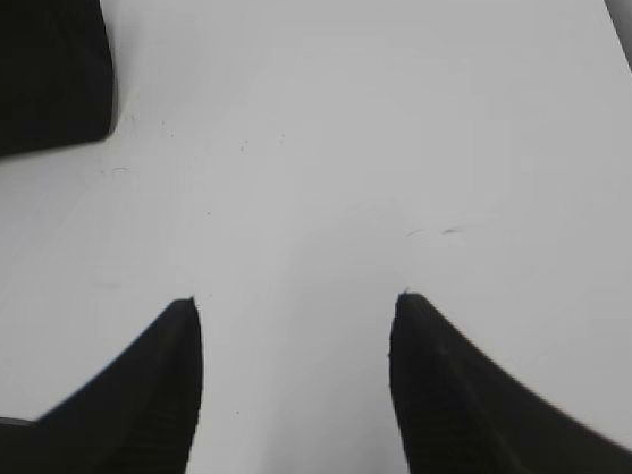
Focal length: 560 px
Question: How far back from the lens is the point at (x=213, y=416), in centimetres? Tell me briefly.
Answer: Maybe 32.4 centimeters.

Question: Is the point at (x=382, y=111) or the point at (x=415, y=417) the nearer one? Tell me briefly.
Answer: Going with the point at (x=415, y=417).

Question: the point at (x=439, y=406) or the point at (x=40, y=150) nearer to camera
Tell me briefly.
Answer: The point at (x=439, y=406).

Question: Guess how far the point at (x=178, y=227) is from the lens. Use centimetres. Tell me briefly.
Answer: Looks like 39.6 centimeters.

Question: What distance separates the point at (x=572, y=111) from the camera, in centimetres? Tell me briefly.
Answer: Looks like 48.4 centimeters.

